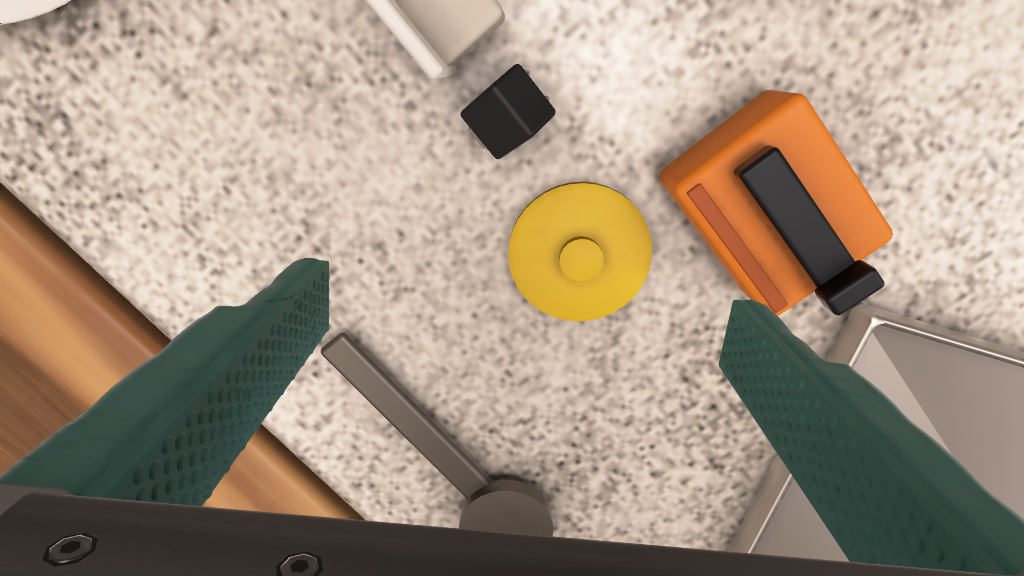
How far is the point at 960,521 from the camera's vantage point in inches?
4.13

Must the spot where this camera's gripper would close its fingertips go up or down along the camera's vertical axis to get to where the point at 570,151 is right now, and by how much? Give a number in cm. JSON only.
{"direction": "up", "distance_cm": 9.4}

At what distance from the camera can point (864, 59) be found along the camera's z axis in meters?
0.380

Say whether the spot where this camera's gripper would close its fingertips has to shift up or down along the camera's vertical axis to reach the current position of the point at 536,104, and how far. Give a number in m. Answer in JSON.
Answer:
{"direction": "up", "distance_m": 0.111}

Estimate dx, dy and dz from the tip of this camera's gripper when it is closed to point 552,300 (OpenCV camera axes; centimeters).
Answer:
(2.2, 0.0, 21.8)

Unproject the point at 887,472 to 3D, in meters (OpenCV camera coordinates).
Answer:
(0.070, 0.034, 0.119)

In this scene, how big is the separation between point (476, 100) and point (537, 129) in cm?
3.8

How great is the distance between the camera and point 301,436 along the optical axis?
47.6 centimetres

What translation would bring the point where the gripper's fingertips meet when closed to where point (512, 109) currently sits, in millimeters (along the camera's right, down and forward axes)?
(-5, -106, 141)

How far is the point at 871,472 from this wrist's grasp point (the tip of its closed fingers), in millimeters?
109

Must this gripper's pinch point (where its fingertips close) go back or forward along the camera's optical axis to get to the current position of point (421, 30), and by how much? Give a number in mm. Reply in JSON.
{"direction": "forward", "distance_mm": 125}

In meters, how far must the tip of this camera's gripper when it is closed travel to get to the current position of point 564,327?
0.237

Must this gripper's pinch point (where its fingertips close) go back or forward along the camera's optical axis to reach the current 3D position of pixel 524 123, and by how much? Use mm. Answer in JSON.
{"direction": "forward", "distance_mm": 143}

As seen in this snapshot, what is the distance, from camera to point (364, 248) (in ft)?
1.397

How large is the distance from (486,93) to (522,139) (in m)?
0.032

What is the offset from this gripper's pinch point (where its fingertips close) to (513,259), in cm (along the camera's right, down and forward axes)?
(-0.4, -2.7, 21.0)

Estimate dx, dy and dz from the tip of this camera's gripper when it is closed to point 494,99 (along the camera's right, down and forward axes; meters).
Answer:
(-0.015, -0.111, 0.141)

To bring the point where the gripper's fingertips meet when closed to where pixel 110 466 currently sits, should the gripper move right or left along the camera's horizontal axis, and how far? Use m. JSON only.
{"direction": "left", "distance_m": 0.067}

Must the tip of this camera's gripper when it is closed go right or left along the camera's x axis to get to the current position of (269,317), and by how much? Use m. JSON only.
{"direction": "left", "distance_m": 0.065}

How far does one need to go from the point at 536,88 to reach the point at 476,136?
0.049 metres
